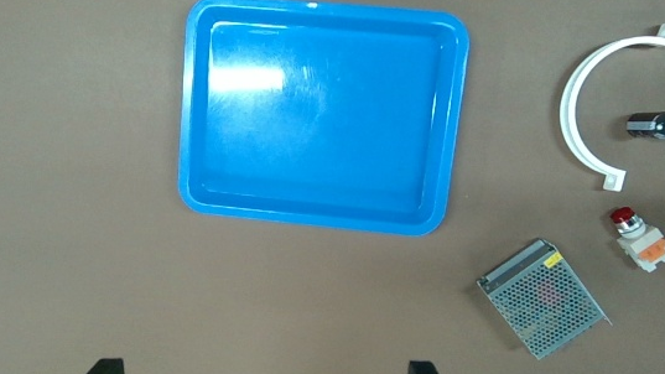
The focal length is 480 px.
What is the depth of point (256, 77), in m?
0.603
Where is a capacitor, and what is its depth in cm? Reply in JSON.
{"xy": [659, 125], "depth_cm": 53.1}
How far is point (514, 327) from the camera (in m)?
0.602
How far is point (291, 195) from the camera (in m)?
0.626
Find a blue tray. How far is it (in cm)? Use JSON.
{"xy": [321, 107], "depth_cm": 60.3}
